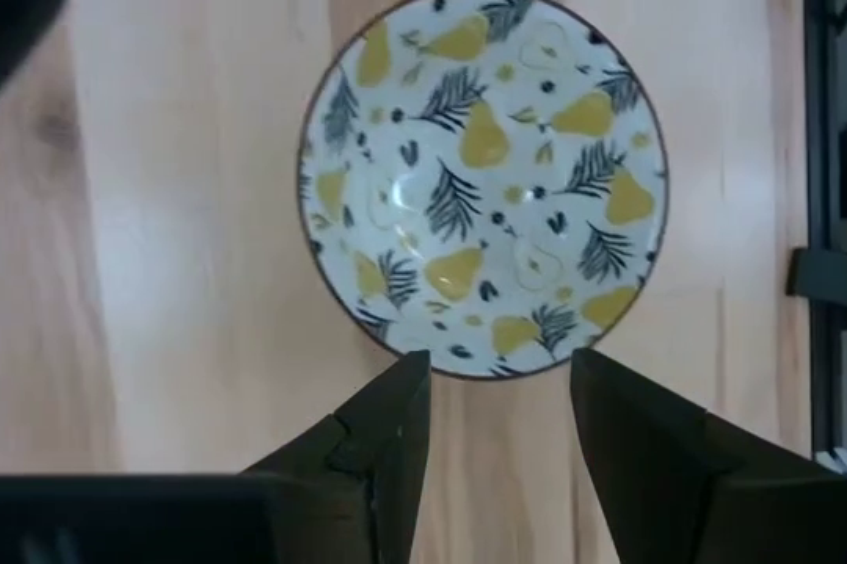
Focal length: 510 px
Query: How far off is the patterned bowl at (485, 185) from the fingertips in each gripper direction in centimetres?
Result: Looks like 0.1 centimeters left, 2.4 centimeters up and 10.6 centimeters forward.
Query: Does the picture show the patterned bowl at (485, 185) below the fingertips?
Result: No.
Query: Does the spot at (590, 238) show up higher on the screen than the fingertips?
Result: Yes.
